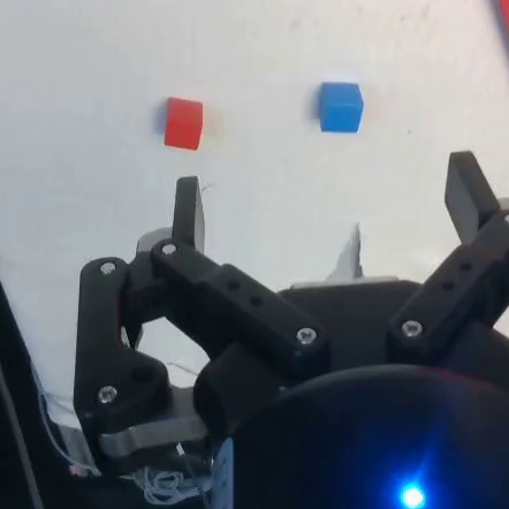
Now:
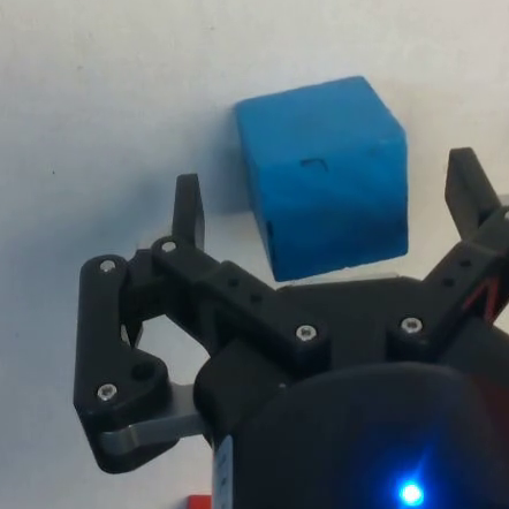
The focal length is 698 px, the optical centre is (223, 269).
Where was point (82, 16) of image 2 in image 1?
out of view
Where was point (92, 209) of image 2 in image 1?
out of view
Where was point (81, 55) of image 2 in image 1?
out of view
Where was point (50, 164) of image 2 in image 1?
out of view
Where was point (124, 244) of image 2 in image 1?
out of view
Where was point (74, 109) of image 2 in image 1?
out of view
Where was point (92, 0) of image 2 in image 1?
out of view
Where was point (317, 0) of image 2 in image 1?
out of view
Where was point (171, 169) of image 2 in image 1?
out of view
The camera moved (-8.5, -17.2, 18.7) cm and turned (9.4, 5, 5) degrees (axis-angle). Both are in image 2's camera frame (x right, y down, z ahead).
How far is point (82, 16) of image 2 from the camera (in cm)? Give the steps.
Same point in image 1: out of view, so can't triangulate
Estimated depth ≈ 24.0 cm
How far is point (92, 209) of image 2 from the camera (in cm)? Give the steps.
Same point in image 1: out of view, so can't triangulate
Estimated depth ≈ 28.5 cm
